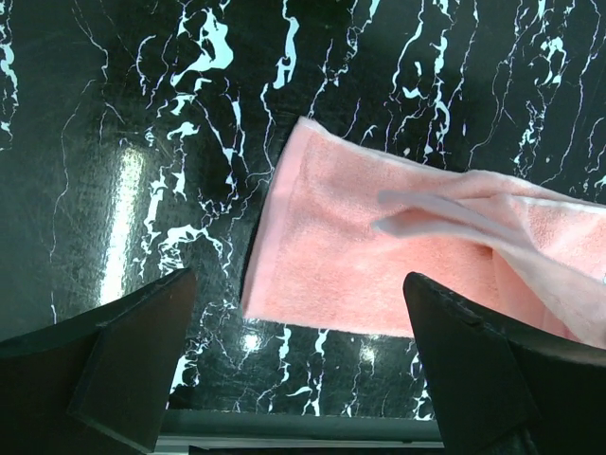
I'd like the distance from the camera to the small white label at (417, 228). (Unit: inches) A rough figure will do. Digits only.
12
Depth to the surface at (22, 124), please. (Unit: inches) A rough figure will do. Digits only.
9
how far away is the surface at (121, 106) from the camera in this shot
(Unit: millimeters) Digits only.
254
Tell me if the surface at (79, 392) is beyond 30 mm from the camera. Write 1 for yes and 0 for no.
1
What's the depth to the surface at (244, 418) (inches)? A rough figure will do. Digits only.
13
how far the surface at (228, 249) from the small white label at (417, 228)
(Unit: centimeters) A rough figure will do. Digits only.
16
